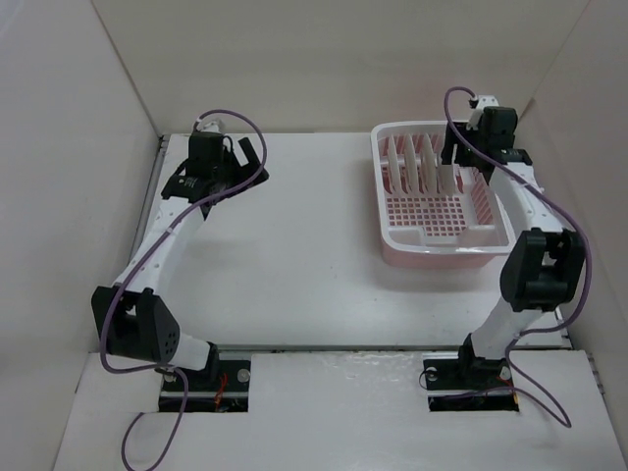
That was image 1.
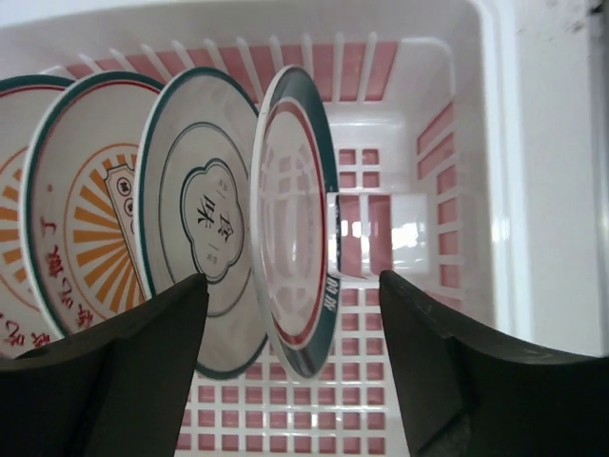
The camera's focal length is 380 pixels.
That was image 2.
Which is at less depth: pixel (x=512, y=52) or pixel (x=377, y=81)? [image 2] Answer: The closer one is pixel (x=512, y=52).
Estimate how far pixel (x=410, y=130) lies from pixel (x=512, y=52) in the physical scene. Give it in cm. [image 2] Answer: Roughly 12.2 centimeters in a straight line.
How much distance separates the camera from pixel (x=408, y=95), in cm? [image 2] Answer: I'd estimate 28.0 centimeters.
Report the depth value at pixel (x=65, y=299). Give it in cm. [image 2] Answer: Looks like 17.1 centimeters.
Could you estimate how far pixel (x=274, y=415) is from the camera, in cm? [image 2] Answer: Estimated at 30.5 centimeters.
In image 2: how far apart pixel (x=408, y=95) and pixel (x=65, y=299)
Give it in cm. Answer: Somewhere around 25.4 centimeters.
